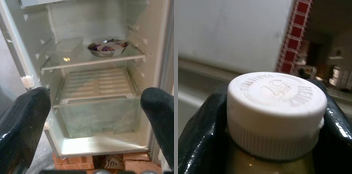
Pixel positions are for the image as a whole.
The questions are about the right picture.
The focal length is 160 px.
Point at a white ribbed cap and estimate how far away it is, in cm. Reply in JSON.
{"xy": [277, 100], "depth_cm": 6.0}
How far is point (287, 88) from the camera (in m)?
0.067
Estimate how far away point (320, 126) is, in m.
0.061
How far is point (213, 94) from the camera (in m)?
0.073
